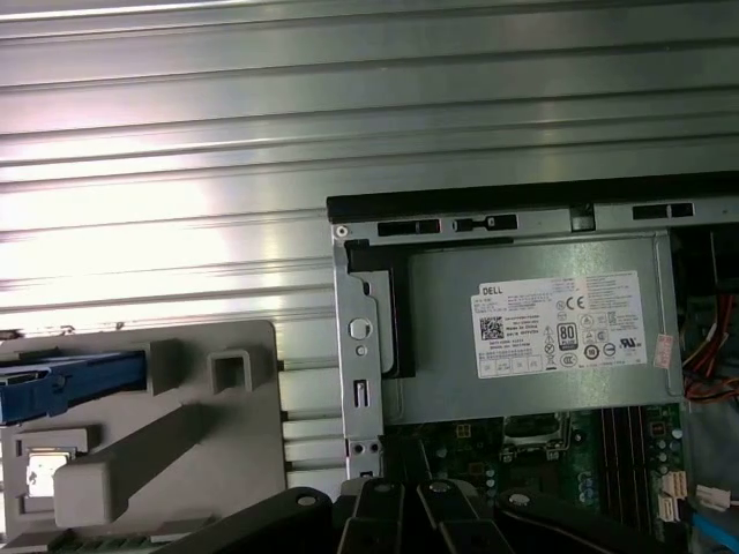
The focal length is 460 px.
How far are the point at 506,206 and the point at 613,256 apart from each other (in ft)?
0.187

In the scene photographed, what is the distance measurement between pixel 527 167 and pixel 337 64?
0.580ft

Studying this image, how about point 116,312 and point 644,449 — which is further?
point 116,312

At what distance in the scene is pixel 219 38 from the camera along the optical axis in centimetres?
37.3

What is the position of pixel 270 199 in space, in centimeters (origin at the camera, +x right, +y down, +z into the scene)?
(-8.0, -6.8, 36.8)

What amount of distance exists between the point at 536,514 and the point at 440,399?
108 mm

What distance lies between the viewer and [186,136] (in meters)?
0.370

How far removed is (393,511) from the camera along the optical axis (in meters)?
0.095

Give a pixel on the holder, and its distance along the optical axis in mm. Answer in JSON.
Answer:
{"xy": [174, 439], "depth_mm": 309}

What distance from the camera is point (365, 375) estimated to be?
0.621 feet

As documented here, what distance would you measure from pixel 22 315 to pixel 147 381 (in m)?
0.138

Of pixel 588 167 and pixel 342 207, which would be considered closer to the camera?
pixel 342 207

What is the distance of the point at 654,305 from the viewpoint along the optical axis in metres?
0.206

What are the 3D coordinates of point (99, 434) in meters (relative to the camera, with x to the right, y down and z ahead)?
(-0.211, 0.118, 0.353)

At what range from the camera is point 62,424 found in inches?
13.81

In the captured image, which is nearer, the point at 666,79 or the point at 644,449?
the point at 644,449

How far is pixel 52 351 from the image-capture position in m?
0.353

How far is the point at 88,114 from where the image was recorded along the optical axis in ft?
1.213
